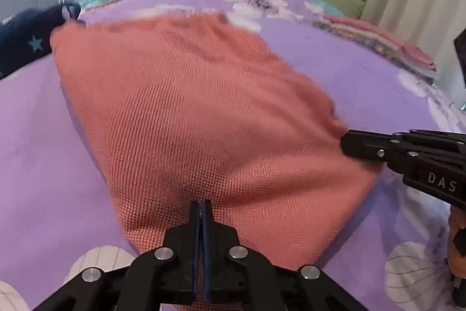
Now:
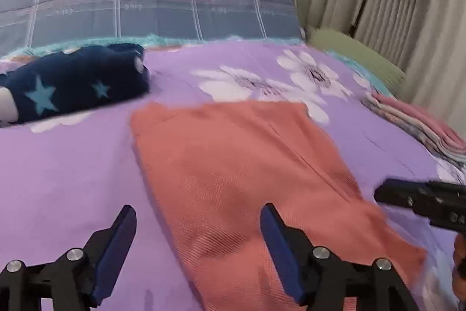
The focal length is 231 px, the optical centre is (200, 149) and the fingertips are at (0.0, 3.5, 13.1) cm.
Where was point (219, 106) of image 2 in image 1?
[134, 21]
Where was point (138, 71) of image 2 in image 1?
[64, 18]
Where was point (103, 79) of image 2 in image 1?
[36, 33]
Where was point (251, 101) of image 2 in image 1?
[167, 16]
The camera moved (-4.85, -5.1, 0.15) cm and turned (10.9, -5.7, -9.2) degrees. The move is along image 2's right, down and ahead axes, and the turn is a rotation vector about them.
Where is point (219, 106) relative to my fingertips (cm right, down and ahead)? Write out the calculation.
Match in image 1: (134, 21)
Lens distortion: too large to triangulate
Depth ≈ 23.8 cm
Right of the camera ≈ 2.1 cm
Down from the camera ≈ -4.5 cm
From the fingertips = (right, down, depth) - fingertips = (2.1, -4.5, 23.8) - (0.0, 3.5, 13.1) = (2.1, -8.0, 10.7) cm
Between the fingers? no
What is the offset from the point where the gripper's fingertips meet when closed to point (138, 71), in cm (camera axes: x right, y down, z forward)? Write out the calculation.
Match in image 1: (64, 18)
Lens distortion: too large to triangulate
Depth ≈ 28.5 cm
Right of the camera ≈ -8.2 cm
Down from the camera ≈ -10.3 cm
From the fingertips = (right, down, depth) - fingertips = (-8.2, -10.3, 28.5) - (0.0, 3.5, 13.1) = (-8.2, -13.8, 15.4) cm
Between the fingers? no
